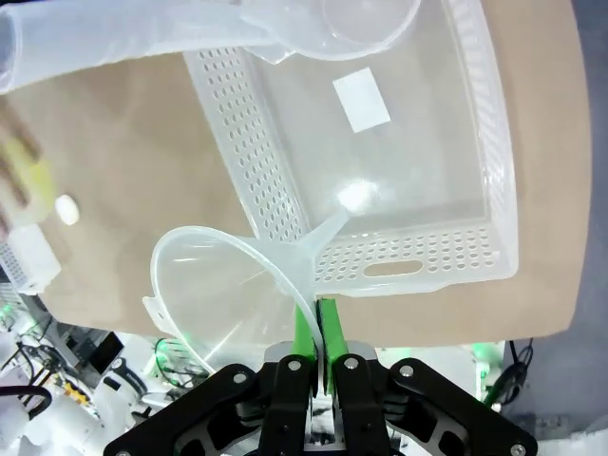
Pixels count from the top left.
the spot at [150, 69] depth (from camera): 33.1 centimeters
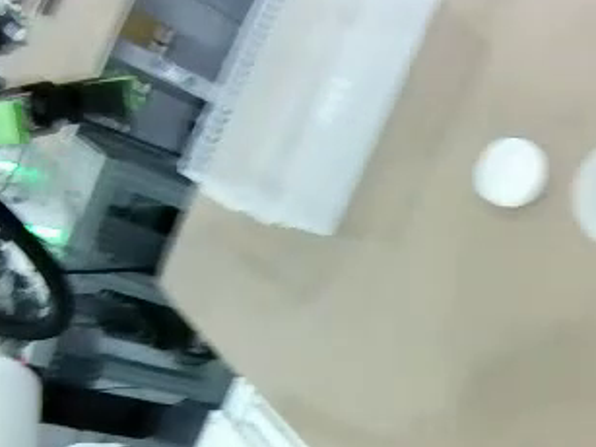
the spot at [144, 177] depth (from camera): 174.8 centimeters
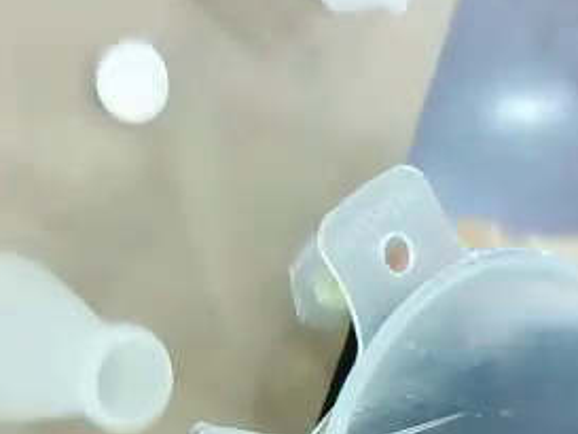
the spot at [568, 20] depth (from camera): 297.1 centimeters
